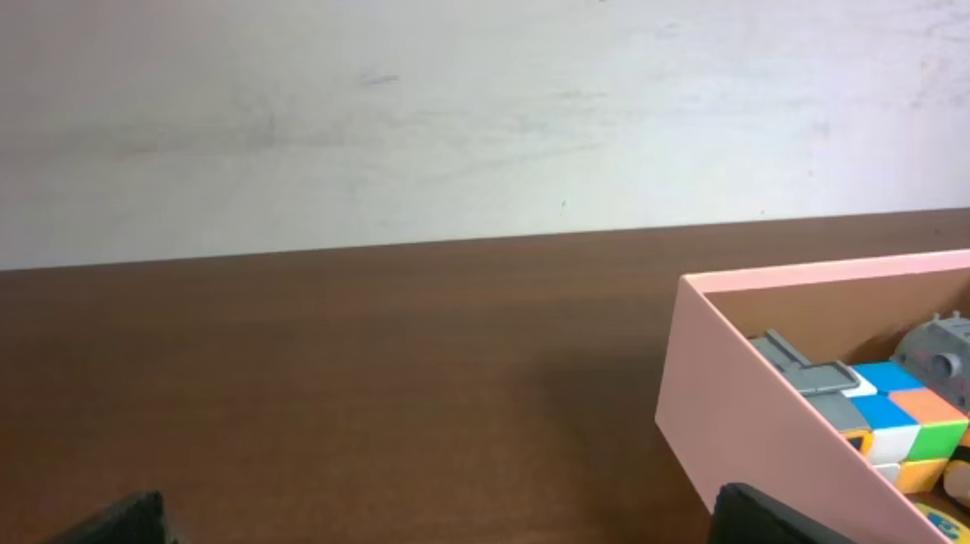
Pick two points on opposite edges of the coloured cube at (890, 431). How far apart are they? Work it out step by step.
True size ≈ 3.3 cm
Edges: (879, 395), (899, 461)
Apparent size = √((899 − 879)² + (461 − 395)²) = 69 px
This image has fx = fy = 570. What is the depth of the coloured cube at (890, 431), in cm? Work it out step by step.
Depth = focal length × true size ÷ apparent size = 570 × 3.3 ÷ 69 = 27.3 cm
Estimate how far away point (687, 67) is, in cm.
55.2
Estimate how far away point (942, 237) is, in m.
0.569
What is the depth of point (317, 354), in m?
0.450
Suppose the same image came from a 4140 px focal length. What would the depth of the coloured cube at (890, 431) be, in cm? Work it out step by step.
Depth = focal length × true size ÷ apparent size = 4140 × 3.3 ÷ 69 = 198.0 cm
